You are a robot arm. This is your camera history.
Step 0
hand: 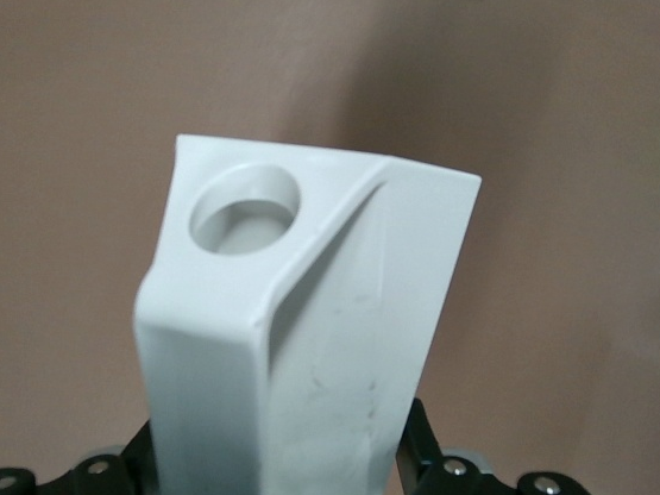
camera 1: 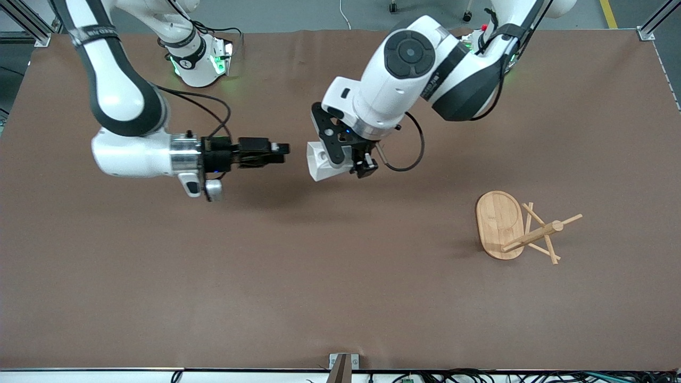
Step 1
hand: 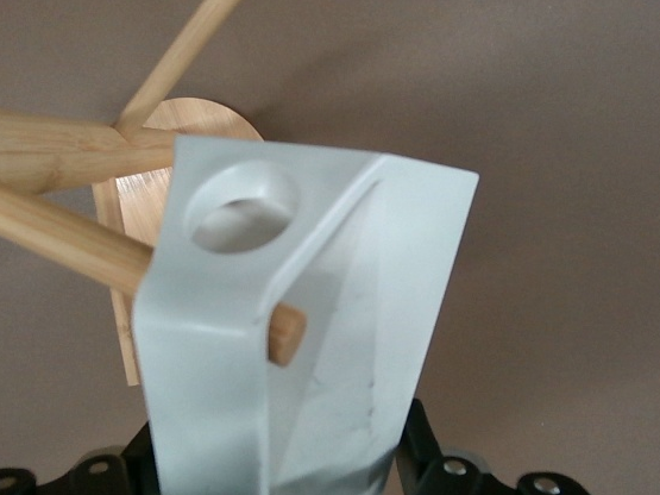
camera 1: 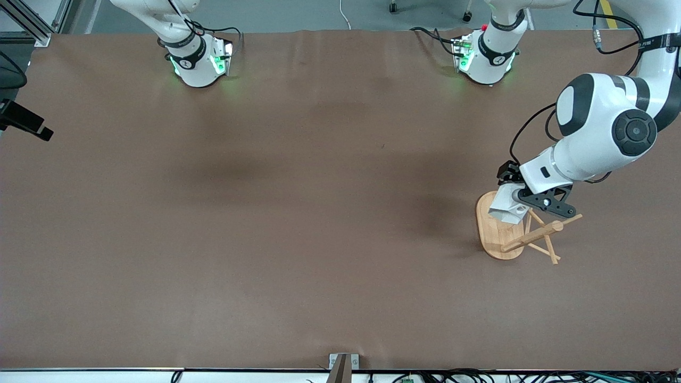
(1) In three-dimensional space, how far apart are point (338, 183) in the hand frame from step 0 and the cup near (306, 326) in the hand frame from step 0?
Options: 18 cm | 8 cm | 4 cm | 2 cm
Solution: 4 cm
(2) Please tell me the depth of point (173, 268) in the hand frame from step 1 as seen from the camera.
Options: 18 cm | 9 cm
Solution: 9 cm
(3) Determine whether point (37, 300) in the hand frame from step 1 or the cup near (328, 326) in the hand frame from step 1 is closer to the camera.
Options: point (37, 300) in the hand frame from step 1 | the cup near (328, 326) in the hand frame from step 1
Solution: the cup near (328, 326) in the hand frame from step 1
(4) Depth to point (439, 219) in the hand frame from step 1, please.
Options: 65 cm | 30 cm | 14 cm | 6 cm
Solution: 14 cm
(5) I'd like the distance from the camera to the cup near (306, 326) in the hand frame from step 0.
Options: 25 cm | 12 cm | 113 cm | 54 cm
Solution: 12 cm
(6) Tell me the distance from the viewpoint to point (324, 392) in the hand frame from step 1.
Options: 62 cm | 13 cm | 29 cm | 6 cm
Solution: 13 cm
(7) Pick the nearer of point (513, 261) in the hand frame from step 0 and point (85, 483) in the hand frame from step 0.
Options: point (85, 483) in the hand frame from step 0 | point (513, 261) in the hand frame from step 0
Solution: point (85, 483) in the hand frame from step 0
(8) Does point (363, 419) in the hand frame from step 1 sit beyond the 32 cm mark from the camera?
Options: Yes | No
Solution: No
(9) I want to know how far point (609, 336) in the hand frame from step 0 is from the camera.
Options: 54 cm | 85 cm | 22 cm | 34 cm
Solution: 54 cm
